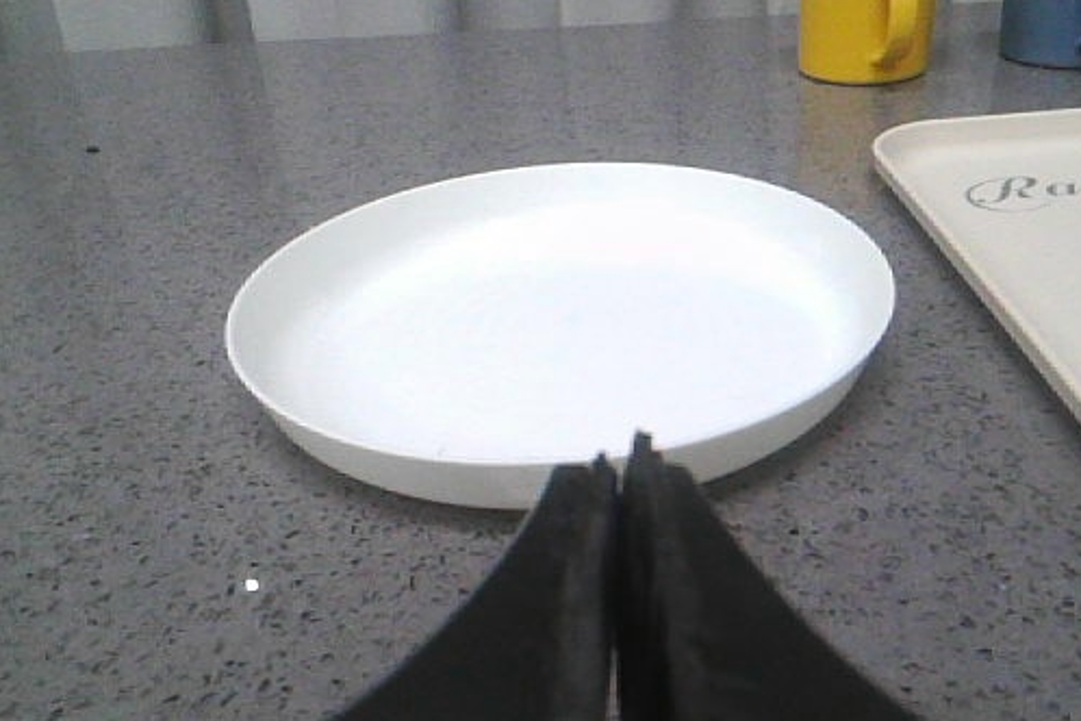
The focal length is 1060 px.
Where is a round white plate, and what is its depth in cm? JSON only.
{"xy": [556, 326], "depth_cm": 32.3}
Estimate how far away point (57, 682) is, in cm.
20.4
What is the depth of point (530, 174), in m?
0.395
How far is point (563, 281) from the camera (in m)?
0.354
